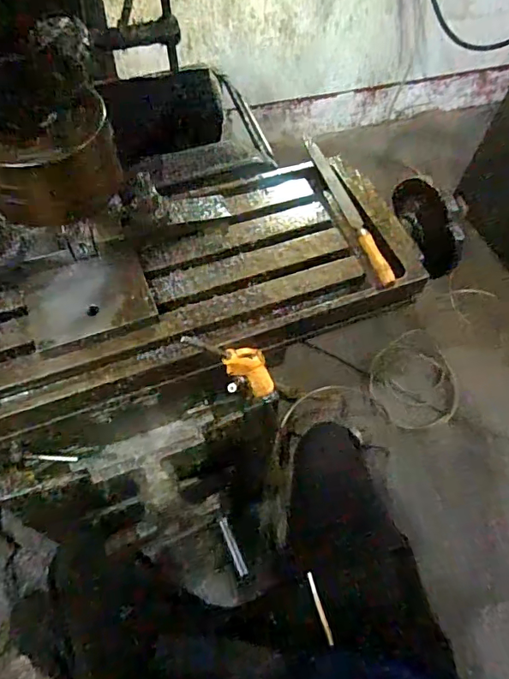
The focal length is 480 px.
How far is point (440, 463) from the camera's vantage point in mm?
1477

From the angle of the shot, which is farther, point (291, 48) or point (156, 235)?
point (291, 48)

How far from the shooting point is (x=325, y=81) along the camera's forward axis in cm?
182.7

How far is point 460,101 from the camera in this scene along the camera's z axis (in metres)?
2.12

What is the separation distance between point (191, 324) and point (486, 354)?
112.9 cm

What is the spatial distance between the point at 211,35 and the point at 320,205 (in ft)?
4.04

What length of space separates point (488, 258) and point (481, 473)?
61.2 centimetres

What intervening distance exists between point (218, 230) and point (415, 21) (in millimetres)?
1623

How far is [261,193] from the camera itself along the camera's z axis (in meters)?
0.64

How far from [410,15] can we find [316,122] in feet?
1.66

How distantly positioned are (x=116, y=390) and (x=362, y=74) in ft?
5.99

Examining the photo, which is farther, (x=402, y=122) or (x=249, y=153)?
(x=402, y=122)

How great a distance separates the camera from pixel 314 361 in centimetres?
152.1

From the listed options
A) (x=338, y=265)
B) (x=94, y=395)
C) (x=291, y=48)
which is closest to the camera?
(x=94, y=395)

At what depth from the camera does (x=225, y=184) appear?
65.6 centimetres

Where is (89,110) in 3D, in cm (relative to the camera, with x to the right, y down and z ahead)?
(-14.8, -20.5, 42.3)

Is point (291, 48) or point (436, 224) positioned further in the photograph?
point (291, 48)

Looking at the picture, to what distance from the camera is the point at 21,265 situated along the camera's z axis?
1.724 ft

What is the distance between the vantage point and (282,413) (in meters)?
1.23

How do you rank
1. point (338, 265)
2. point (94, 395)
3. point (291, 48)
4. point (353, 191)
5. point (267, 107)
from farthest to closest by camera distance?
point (267, 107) > point (291, 48) > point (353, 191) > point (338, 265) > point (94, 395)

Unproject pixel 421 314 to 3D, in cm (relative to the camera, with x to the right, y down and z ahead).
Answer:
(53.6, -8.1, 154.1)

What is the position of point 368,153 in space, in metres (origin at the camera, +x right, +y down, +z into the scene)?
(0.533, -0.874, 2.209)

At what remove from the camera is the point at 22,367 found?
0.51m
